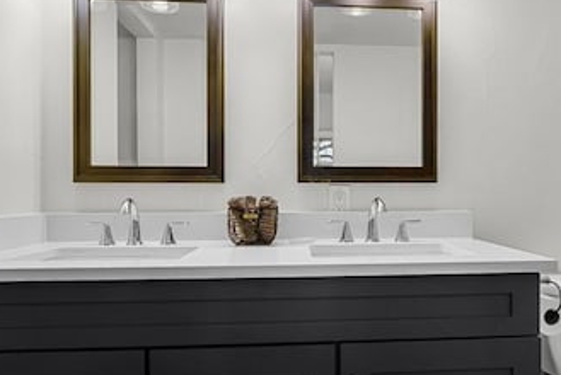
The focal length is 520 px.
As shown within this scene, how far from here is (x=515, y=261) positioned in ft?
4.18

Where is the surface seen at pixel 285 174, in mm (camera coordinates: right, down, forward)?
(27, -47, 1918)

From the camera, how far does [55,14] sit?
1.92 meters

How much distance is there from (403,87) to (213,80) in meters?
0.69

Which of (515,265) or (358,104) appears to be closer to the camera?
(515,265)

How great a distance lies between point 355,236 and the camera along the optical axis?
1.85 metres

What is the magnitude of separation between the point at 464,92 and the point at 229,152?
3.00 ft

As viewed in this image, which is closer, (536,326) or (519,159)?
(536,326)

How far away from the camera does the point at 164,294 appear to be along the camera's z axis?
1294 mm

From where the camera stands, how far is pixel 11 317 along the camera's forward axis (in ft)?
4.25

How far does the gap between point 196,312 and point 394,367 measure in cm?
51

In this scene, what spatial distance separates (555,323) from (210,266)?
109 cm

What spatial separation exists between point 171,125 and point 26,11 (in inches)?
23.5

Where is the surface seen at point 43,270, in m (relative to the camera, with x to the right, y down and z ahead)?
(-0.55, 0.20, 1.28)

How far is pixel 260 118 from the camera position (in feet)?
6.28

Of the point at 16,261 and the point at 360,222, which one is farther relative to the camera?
the point at 360,222

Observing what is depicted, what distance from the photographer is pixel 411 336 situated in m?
1.29

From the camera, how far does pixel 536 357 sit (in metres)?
1.29

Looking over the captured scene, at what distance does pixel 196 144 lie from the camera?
75.1 inches

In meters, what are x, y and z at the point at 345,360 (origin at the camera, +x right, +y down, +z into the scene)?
(0.17, 0.43, 1.28)

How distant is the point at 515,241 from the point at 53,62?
1.83m
